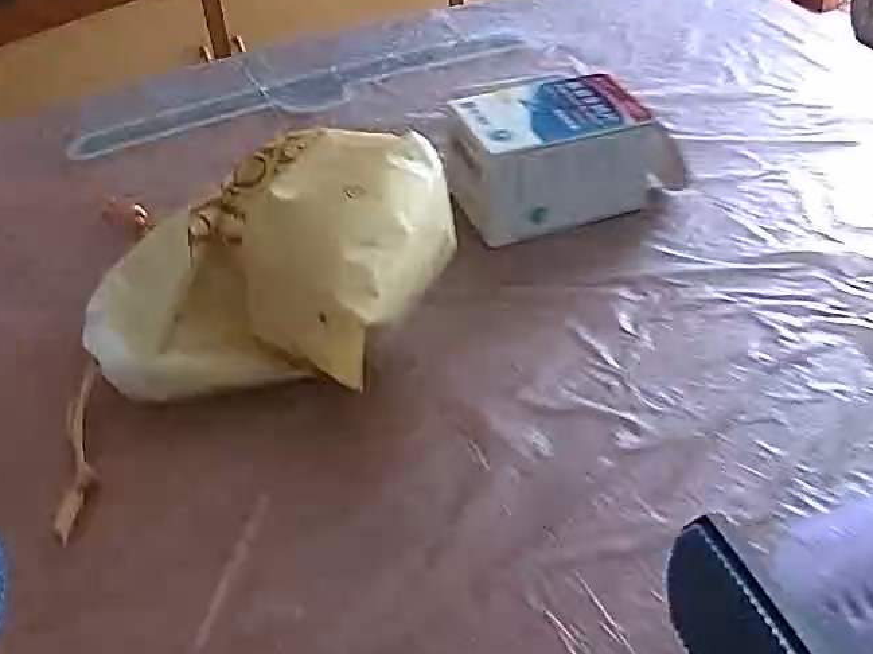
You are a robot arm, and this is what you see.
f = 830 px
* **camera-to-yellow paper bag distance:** 23.9 cm
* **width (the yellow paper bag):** 7.7 cm
